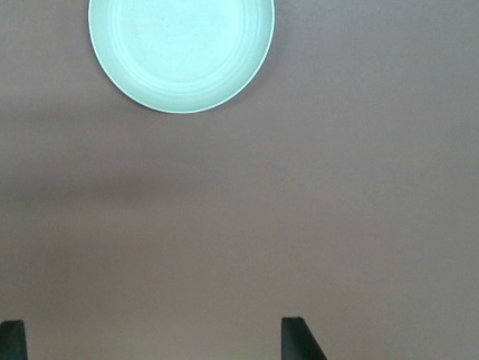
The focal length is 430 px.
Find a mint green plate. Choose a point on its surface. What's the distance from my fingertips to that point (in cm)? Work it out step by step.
Where the fingertips would meet: at (154, 325), depth: about 16.4 cm
Mint green plate: at (181, 9), depth: about 52.8 cm
Ahead = object depth - fingertip depth = 52.8 - 16.4 = 36.4 cm
Right of the fingertips: about 0.9 cm
Down from the fingertips: about -25.4 cm
Total distance = sqrt(ahead^2 + right^2 + down^2) = sqrt(36.4^2 + 0.9^2 + (-25.4)^2) = 44.4 cm
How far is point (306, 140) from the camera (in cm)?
56.5
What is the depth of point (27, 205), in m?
0.601
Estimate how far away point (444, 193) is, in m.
0.578
